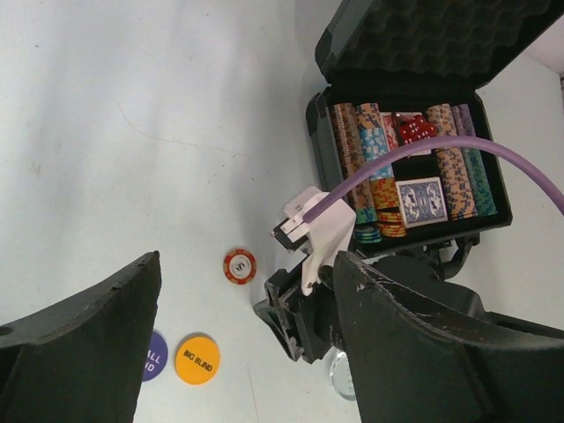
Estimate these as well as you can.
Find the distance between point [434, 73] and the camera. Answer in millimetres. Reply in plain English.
Point [434, 73] is at a depth of 555 millimetres.
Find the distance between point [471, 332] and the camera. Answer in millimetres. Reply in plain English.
Point [471, 332] is at a depth of 73 millimetres.
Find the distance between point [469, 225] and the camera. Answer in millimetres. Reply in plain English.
Point [469, 225] is at a depth of 578 millimetres.
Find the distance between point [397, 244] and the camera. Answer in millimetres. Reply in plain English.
Point [397, 244] is at a depth of 506 millimetres.
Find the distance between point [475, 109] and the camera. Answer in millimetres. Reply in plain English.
Point [475, 109] is at a depth of 621 millimetres.
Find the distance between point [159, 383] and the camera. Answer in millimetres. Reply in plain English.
Point [159, 383] is at a depth of 361 millimetres.
